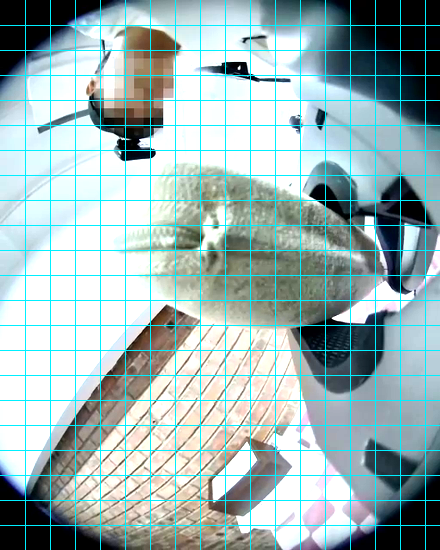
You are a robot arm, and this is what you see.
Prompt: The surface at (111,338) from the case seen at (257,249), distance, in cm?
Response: 51.4

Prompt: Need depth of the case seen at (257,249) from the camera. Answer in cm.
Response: 5.1

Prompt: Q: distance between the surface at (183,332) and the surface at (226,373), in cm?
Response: 23.4

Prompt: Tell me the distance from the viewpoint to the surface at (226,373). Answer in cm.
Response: 41.3

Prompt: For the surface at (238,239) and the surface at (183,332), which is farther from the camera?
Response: surface at (183,332)

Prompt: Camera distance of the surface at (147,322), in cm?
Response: 44.5

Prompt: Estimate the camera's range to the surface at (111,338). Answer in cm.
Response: 32.7

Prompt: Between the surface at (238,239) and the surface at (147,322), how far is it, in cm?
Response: 52.9

